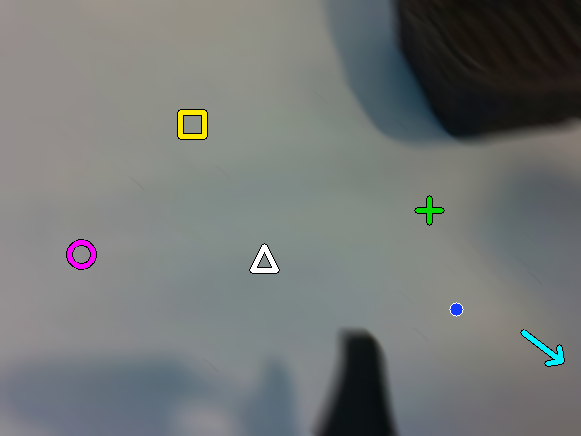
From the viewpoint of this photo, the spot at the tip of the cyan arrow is 8.5 cm away.
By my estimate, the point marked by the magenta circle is 9.6 cm from the camera.
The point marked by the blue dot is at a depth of 8.9 cm.
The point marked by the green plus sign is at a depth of 9.6 cm.
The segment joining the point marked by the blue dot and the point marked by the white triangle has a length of 3.8 cm.
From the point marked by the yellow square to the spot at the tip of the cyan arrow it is 8.7 cm.
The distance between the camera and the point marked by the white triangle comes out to 9.4 cm.
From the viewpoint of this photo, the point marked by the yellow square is 10.6 cm away.
